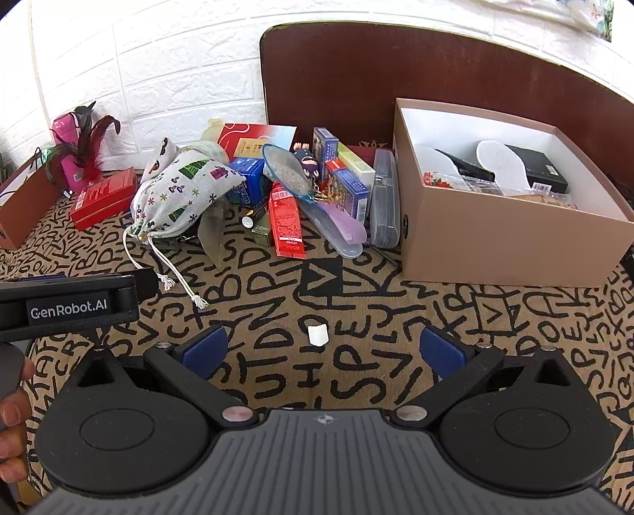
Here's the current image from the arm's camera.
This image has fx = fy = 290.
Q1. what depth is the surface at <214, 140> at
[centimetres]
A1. Roughly 46.2 centimetres.

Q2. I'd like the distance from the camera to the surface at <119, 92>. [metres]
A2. Around 0.436 metres.

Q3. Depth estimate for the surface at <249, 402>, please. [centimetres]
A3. 21.7 centimetres, roughly.

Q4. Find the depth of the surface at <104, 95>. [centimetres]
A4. It's 43.6 centimetres away.

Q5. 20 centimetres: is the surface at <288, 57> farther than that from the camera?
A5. yep

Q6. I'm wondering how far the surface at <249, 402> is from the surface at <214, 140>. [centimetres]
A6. I get 42.4 centimetres.

